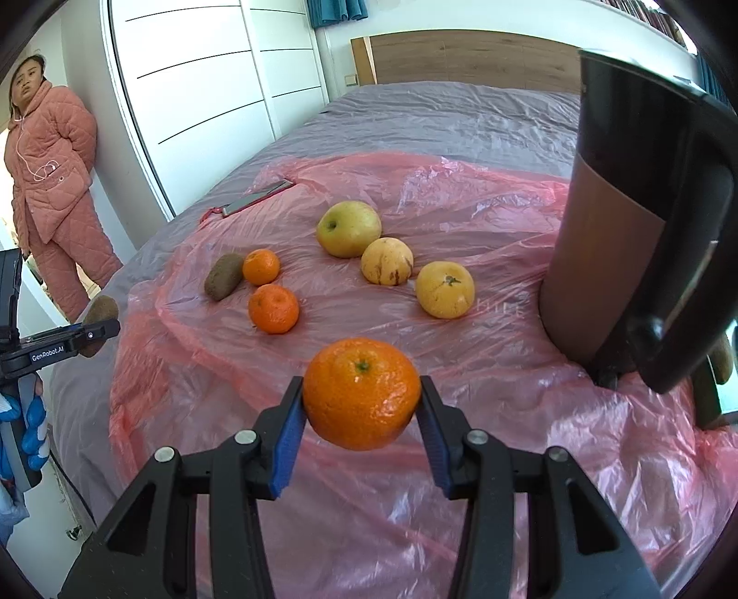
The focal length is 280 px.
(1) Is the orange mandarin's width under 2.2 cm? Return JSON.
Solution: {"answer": false}
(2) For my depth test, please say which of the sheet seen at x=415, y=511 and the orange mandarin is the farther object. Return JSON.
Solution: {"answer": "sheet"}
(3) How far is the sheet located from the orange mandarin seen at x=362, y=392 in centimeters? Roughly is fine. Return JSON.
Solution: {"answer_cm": 10}
